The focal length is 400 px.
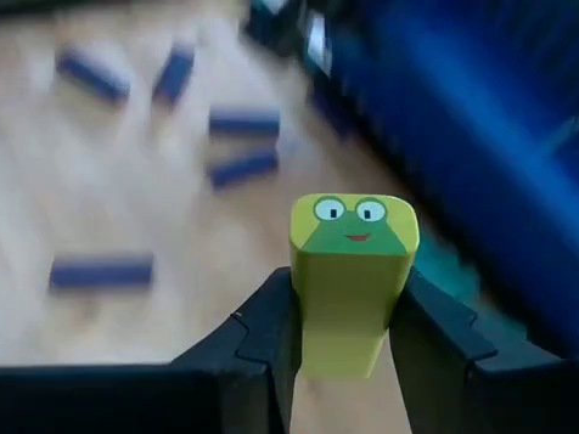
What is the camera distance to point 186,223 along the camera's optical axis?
0.362 meters

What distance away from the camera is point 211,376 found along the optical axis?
3.5 centimetres

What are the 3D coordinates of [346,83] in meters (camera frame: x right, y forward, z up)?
(0.057, 0.391, 0.133)

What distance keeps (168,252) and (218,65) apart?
0.721 feet

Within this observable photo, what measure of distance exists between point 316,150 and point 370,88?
89mm

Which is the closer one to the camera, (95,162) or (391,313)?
(391,313)

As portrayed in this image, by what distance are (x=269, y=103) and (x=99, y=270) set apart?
23.8 cm

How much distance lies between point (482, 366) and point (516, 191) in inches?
10.36

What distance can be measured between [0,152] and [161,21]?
21.7 centimetres

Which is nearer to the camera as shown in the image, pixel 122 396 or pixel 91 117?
pixel 122 396

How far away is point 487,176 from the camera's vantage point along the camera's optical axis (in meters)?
0.293

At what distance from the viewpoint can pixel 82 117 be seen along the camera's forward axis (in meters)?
0.379

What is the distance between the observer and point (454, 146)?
30.8 centimetres

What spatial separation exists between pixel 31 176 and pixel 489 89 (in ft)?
1.618

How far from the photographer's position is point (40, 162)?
0.353 metres

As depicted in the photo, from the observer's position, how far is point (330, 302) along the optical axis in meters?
0.091

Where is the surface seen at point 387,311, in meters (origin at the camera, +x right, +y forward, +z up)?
(0.023, 0.091, -0.022)

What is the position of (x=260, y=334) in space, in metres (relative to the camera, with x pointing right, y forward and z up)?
(-0.005, 0.067, -0.020)

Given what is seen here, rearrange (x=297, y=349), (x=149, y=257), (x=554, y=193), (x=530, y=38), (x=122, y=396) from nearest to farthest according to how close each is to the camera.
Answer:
(x=122, y=396) → (x=297, y=349) → (x=554, y=193) → (x=149, y=257) → (x=530, y=38)

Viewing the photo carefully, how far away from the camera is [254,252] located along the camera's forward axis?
0.364m

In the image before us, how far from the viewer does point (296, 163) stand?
40.8 cm

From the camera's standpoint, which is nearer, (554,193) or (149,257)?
(554,193)

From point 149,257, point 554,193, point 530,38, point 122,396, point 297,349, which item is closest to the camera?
point 122,396
